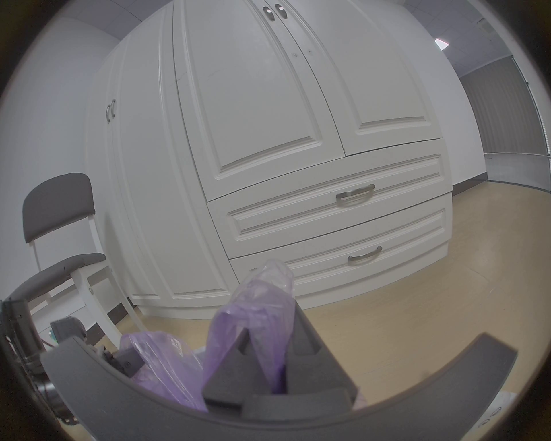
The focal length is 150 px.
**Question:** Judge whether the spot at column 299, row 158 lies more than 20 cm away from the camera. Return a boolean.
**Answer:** true

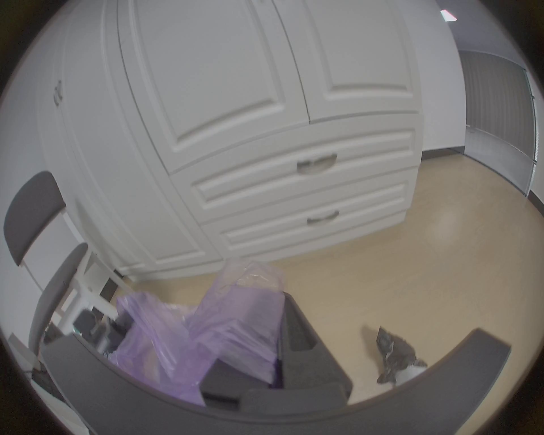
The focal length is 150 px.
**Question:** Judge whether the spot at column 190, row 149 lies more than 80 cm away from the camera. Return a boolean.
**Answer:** false

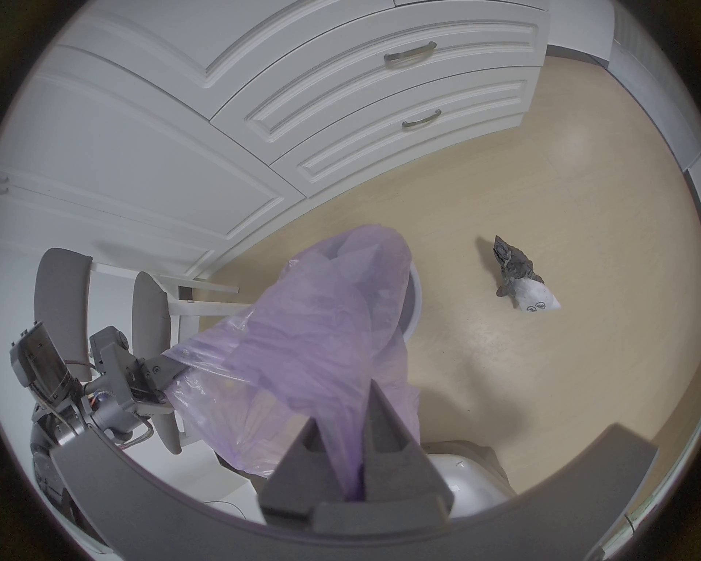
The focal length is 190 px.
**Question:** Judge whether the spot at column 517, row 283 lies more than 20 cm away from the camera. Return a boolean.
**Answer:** true

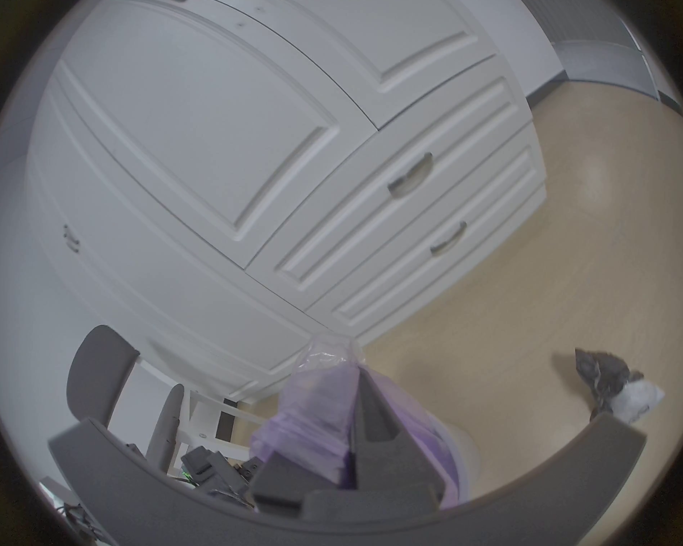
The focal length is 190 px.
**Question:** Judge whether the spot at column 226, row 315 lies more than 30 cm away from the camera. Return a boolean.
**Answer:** true

